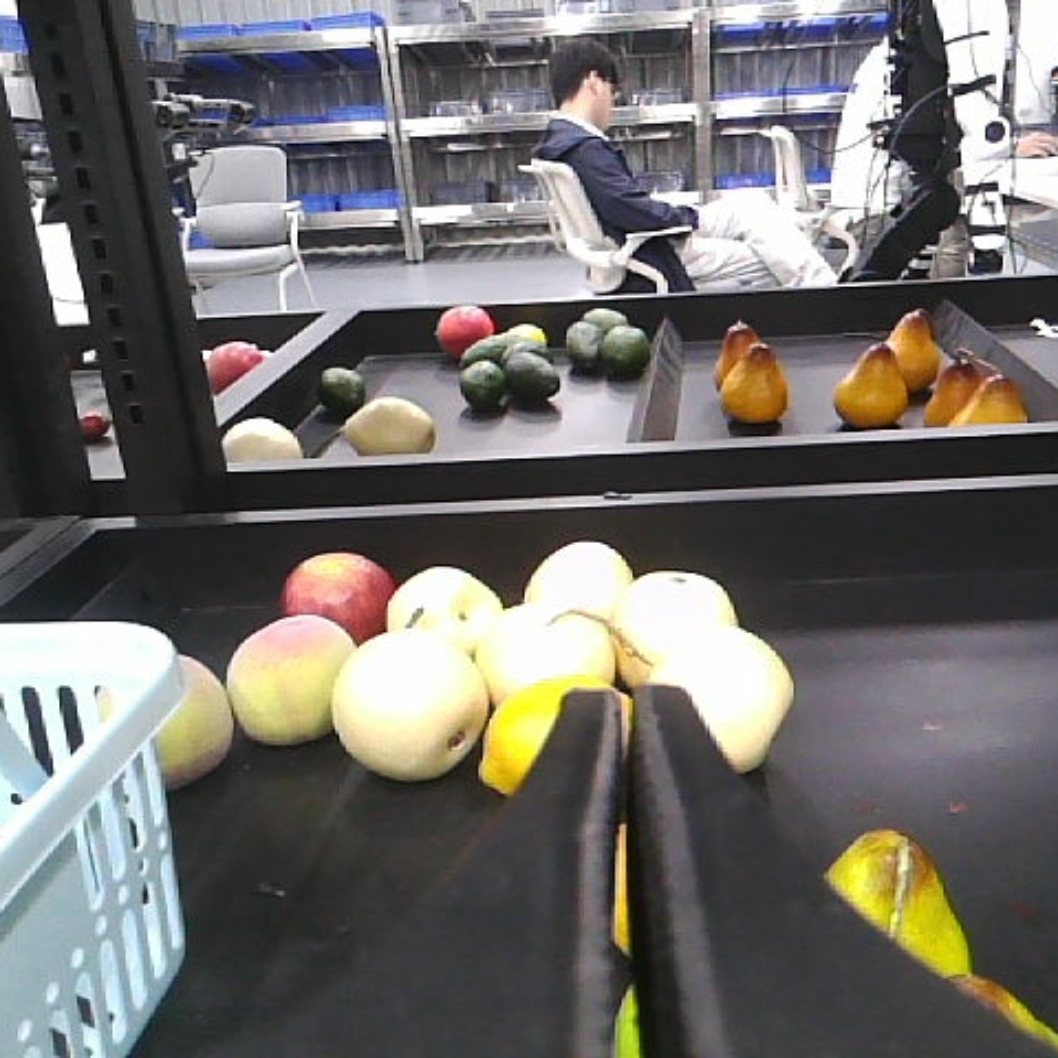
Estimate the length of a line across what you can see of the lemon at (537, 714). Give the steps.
Actual span ≈ 7.3 cm
Opposite edges: (481, 776), (575, 674)
Span in pixels = √((575 - 481)² + (776 - 674)²) = 139 px
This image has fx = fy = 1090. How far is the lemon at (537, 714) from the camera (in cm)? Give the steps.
Depth = focal length × actual span / span in pixels = 1090 × 7.3 / 139 = 57.2 cm
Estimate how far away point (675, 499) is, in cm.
81.8
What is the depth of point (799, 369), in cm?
141.2
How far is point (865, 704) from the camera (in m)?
0.665
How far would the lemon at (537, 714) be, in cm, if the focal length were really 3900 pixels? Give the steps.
Depth = focal length × actual span / span in pixels = 3900 × 7.3 / 139 = 204.8 cm
